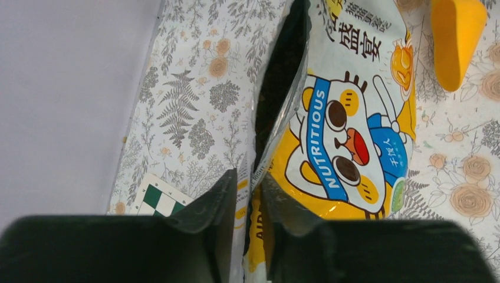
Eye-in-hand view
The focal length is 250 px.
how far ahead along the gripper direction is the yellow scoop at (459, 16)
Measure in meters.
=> 0.213 meters
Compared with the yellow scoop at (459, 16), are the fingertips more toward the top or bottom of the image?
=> bottom
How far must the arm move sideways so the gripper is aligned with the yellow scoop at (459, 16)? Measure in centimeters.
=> right: 23.8 centimeters
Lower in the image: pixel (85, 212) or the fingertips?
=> pixel (85, 212)
